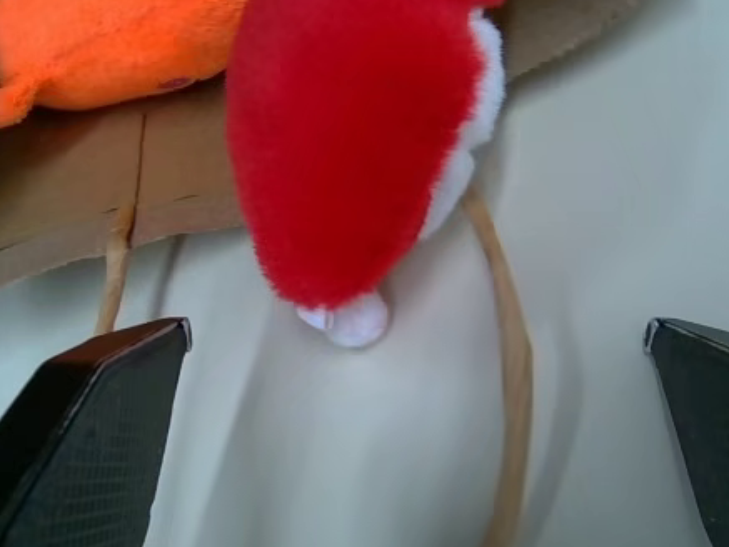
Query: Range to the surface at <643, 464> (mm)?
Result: About 98 millimetres.
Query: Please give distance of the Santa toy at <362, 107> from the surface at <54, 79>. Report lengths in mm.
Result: Estimated: 89 millimetres.
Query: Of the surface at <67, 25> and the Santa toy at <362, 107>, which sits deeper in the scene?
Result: My answer is the surface at <67, 25>.
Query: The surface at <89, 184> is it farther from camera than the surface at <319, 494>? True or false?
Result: true
